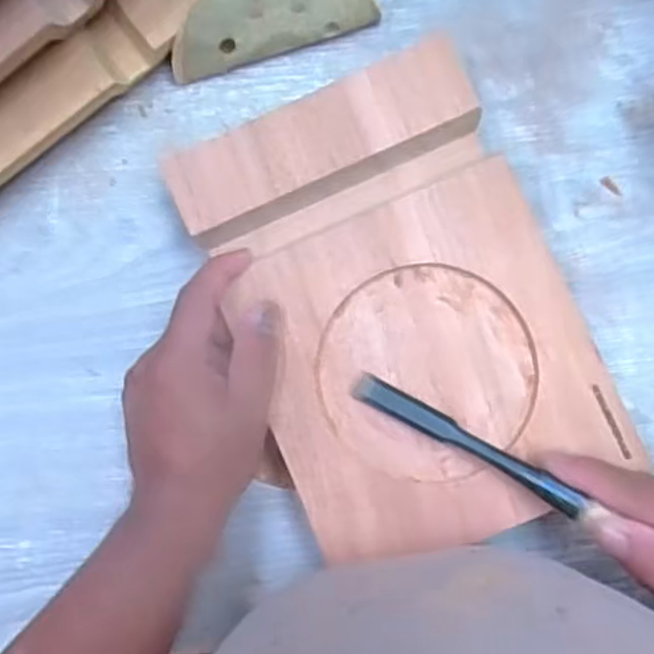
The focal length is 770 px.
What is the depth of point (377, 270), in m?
0.40
